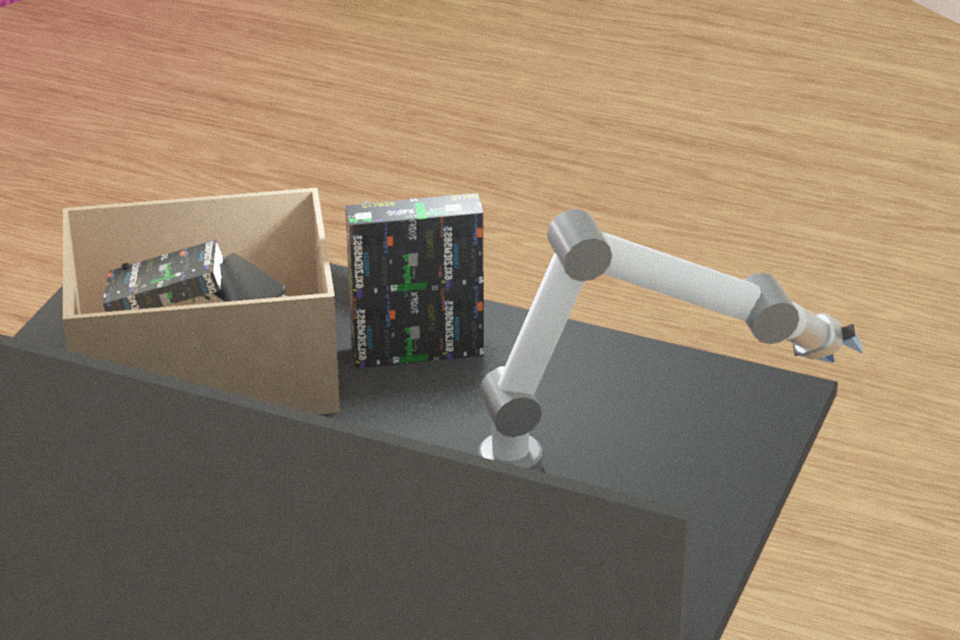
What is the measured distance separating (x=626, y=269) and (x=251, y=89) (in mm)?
3046

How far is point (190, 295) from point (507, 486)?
2.794ft

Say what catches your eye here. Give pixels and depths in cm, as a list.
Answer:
- phone (246, 281): 372.1 cm

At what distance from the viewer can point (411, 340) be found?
383.1cm

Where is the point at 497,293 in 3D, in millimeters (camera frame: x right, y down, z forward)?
(40, -61, 5578)

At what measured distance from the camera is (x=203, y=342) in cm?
364.4

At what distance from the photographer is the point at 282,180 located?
19.594 feet

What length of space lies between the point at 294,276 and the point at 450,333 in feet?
0.97

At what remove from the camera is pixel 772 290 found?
11.456 ft

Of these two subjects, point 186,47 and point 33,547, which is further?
point 186,47

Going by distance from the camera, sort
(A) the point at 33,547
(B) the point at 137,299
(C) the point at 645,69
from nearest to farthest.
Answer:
1. (A) the point at 33,547
2. (B) the point at 137,299
3. (C) the point at 645,69

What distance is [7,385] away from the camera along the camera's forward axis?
330.4 centimetres

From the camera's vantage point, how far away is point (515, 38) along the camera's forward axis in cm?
654.1

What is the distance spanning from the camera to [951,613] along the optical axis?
15.426ft

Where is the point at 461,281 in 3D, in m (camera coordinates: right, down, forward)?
(-0.029, -0.060, 3.781)

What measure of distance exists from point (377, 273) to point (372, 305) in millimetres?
60

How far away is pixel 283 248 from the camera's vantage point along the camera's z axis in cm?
391.7

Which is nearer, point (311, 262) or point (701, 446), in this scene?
point (701, 446)
